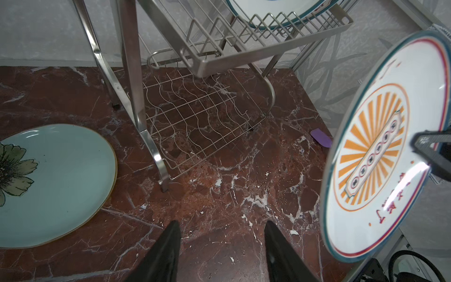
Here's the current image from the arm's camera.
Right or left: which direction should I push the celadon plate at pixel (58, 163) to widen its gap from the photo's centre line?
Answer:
left
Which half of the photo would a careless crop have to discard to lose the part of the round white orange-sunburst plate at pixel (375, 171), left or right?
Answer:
right
